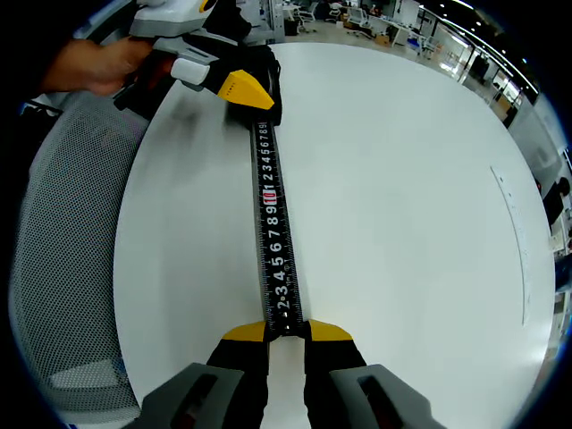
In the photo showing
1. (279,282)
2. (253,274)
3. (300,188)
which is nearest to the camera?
(279,282)

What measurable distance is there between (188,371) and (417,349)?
169mm

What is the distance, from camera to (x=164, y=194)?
0.163 metres

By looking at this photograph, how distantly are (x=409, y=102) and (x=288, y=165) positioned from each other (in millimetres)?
236

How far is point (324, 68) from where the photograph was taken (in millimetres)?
224

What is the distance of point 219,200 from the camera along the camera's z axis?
0.157 m

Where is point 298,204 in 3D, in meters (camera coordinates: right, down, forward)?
(0.008, -0.019, 0.152)

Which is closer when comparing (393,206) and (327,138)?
(393,206)

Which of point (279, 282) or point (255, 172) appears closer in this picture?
point (279, 282)

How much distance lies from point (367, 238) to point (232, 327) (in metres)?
0.126

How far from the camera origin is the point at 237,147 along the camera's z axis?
17.5 centimetres

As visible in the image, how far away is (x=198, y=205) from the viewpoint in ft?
0.514

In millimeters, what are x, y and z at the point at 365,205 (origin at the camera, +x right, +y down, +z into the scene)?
(65, -19, 150)

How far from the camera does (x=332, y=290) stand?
5.15 inches

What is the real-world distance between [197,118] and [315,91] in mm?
158

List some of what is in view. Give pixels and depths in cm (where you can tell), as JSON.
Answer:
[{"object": "blade", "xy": [274, 224], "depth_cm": 12.8}, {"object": "grey mesh chair", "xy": [62, 267]}, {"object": "case", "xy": [263, 84]}]

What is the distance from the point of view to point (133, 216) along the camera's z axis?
157mm

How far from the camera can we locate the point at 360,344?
4.59 inches
